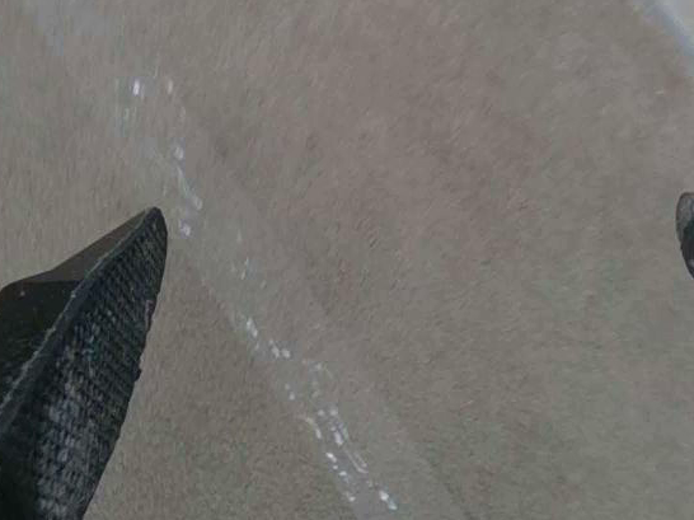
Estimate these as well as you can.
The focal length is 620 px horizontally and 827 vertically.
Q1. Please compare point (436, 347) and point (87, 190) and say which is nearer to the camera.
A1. point (87, 190)

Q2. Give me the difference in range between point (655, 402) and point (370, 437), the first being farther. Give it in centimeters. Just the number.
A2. 9

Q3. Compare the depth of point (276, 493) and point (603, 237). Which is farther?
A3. point (603, 237)

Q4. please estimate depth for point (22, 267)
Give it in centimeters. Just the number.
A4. 32

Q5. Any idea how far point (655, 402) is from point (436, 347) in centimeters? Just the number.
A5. 18

